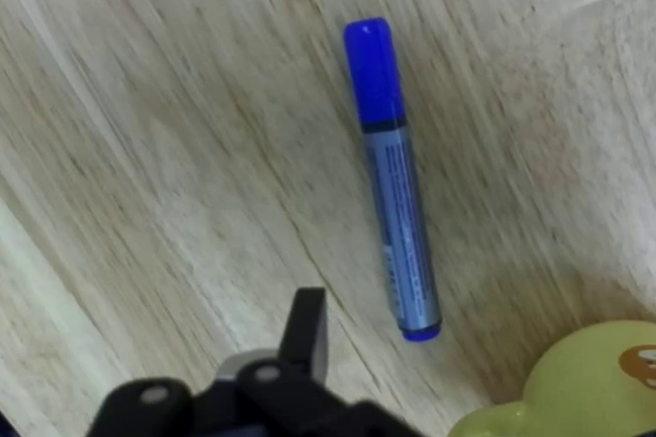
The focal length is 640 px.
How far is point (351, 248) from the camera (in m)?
0.270
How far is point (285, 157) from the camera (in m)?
0.258
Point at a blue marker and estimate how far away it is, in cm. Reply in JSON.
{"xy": [368, 44], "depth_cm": 22.6}
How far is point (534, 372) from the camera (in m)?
0.272
